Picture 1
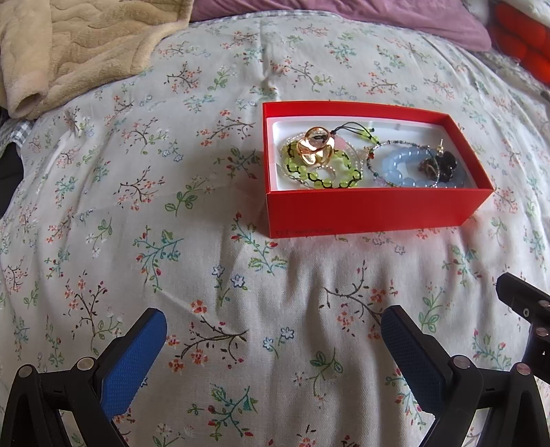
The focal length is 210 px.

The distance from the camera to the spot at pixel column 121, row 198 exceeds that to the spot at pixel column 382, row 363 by 0.072 m.
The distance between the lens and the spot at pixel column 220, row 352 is 0.147 m.
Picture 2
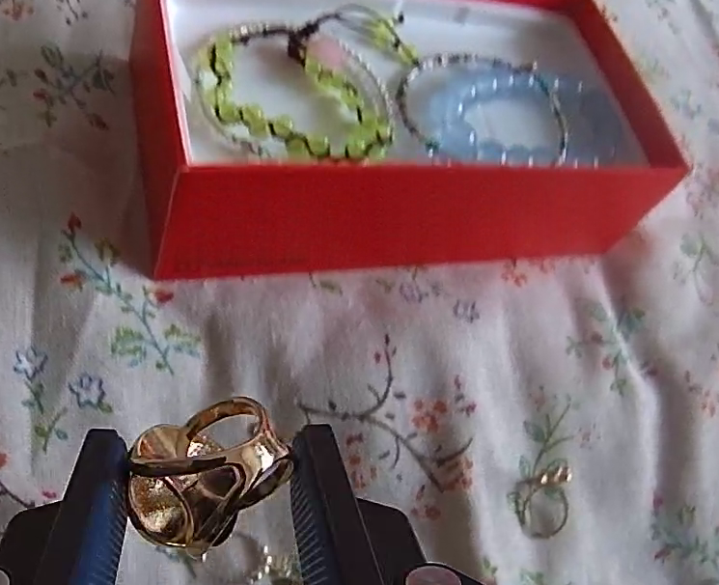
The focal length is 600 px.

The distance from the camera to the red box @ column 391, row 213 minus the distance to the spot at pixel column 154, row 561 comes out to 0.037 m.
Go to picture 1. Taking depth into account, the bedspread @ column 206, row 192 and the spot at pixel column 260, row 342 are 0.127 m apart.
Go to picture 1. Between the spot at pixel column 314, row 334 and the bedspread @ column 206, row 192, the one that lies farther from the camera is the bedspread @ column 206, row 192.
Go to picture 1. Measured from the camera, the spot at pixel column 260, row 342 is 0.152 m away.
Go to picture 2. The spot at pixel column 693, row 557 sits 0.220 m from the camera.
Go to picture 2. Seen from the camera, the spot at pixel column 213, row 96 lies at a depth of 0.194 m.
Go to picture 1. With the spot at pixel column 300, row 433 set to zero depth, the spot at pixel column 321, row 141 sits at 0.059 m.
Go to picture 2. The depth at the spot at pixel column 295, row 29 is 0.220 m.
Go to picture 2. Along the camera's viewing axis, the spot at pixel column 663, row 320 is 0.264 m out.
